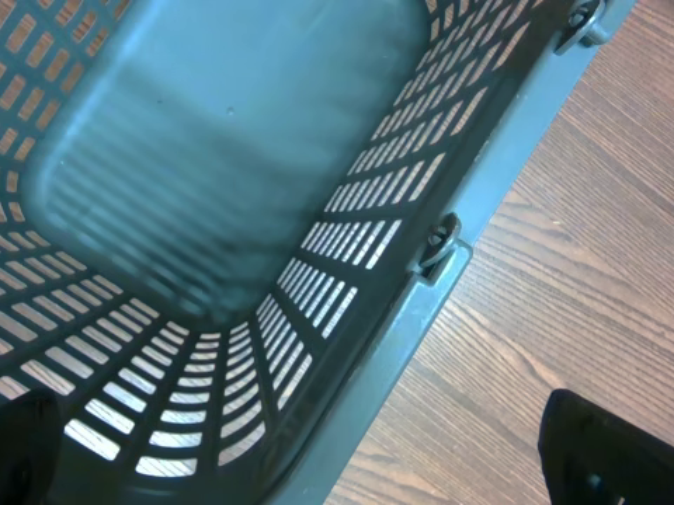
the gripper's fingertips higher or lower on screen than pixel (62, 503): Higher
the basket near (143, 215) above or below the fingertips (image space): Above
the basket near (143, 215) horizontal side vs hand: Left
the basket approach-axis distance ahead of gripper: 30.8 cm
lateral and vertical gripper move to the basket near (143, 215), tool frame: 13.4 cm left / 7.5 cm down
